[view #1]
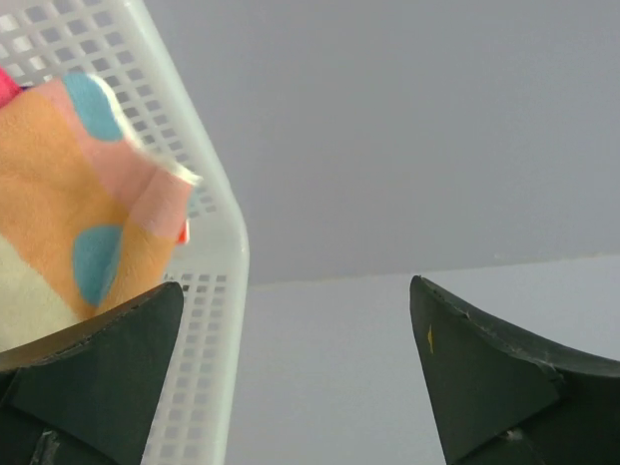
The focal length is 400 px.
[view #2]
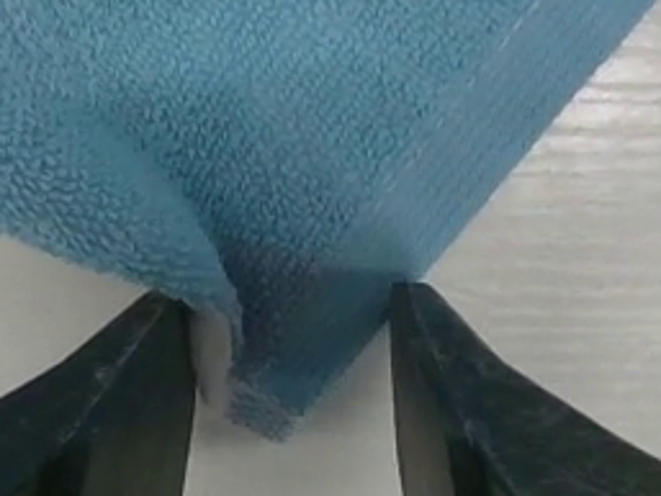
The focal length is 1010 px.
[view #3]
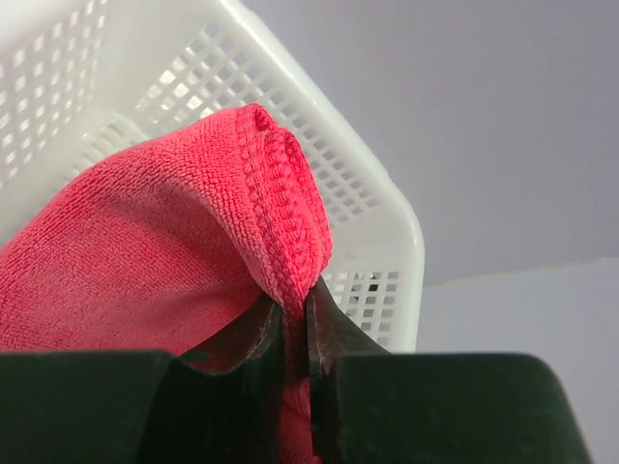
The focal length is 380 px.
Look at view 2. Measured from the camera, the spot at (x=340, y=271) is 14.3 cm away.
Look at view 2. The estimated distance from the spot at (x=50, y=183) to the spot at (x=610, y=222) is 8.4 cm.
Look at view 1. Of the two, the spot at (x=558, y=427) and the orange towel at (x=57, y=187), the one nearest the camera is the spot at (x=558, y=427).
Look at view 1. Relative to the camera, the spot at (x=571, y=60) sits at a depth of 27.3 cm.
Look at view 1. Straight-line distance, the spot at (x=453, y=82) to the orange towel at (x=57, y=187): 26.3 cm.
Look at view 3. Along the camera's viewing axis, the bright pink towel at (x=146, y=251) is 12.9 cm out.
